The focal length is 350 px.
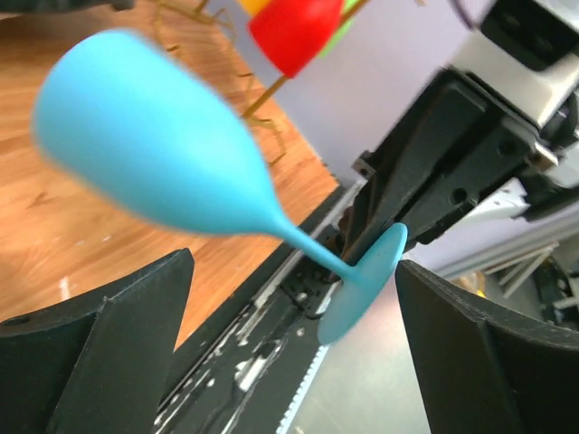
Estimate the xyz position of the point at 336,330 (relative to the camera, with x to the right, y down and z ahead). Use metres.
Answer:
(0.019, 0.051, 0.162)

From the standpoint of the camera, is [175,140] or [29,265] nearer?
[175,140]

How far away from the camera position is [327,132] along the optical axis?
2.678 ft

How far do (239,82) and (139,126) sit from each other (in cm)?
58.5

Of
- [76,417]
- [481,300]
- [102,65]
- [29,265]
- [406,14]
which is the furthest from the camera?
[406,14]

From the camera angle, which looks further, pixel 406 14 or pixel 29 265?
pixel 406 14

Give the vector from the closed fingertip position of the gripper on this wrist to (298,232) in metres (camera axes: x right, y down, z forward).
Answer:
(0.003, -0.012, 0.034)

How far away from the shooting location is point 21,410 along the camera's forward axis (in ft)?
0.203

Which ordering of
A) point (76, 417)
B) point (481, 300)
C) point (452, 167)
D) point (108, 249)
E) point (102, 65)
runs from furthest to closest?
point (108, 249), point (452, 167), point (102, 65), point (481, 300), point (76, 417)

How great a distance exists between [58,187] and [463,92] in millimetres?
380

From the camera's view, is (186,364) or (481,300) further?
(186,364)

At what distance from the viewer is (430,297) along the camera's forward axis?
4.41 inches

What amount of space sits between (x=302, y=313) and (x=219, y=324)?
0.137m

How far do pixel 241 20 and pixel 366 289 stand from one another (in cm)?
82.1

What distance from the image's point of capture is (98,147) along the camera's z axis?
15.0cm

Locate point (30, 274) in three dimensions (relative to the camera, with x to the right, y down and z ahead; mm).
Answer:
(-236, 48, 311)

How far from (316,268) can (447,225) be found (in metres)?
0.349

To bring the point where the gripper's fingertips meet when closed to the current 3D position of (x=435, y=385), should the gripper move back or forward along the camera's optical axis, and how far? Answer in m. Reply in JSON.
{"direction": "back", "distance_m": 0.043}

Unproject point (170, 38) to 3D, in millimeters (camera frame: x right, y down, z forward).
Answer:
(-215, -315, 605)

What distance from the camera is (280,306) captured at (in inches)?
19.44

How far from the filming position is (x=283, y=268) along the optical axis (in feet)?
1.751

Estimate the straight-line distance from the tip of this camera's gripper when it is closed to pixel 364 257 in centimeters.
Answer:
5.9

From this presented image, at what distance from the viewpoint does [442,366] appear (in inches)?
4.02

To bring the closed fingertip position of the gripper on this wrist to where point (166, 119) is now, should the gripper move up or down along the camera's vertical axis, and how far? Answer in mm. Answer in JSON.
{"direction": "up", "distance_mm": 62}

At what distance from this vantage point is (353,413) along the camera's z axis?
490 mm

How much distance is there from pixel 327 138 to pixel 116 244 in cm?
56.3

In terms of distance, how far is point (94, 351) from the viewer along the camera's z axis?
0.078 metres
